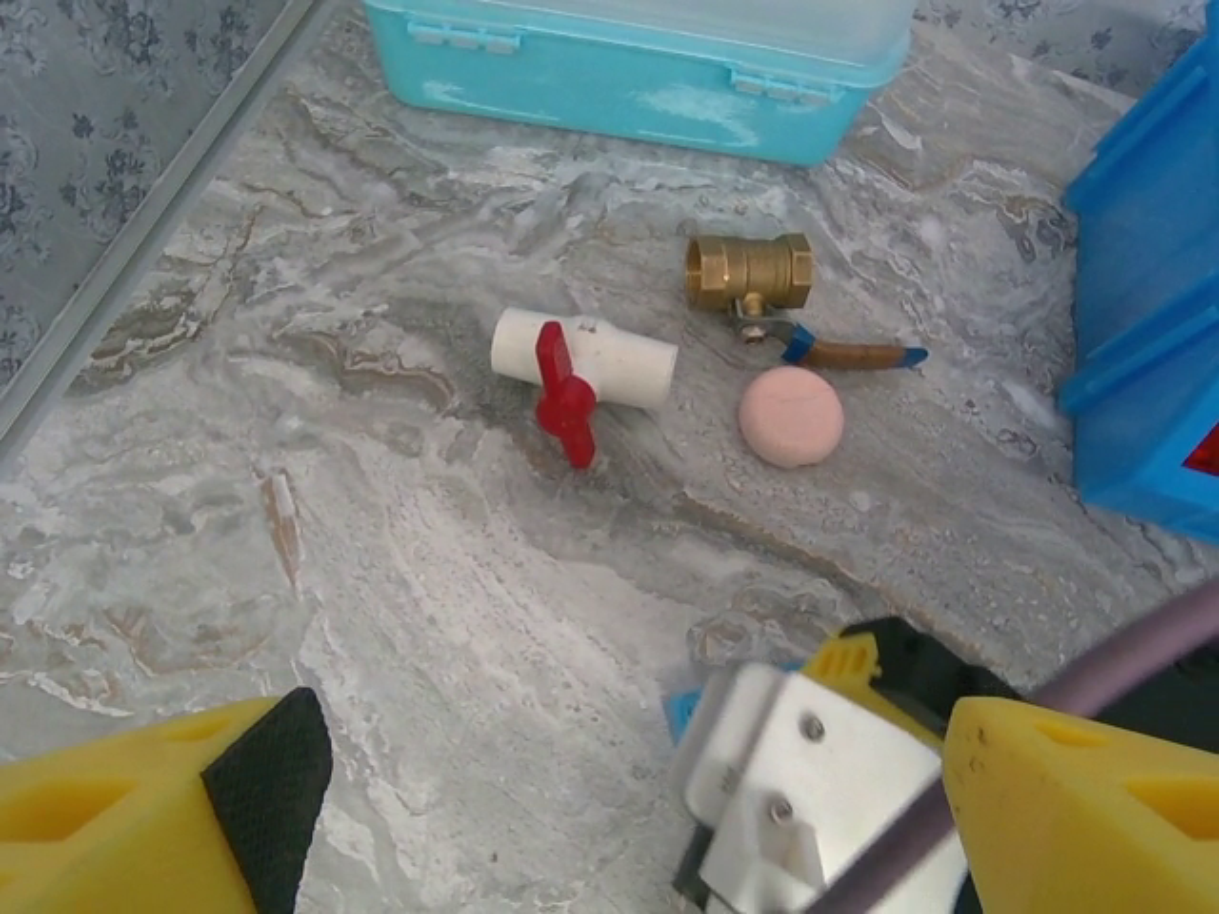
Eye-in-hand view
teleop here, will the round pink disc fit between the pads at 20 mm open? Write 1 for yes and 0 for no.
0
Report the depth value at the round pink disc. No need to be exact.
Roughly 347 mm
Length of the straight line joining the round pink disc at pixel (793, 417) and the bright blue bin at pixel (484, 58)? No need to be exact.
Roughly 230 mm
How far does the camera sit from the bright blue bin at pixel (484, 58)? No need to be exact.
Roughly 363 mm
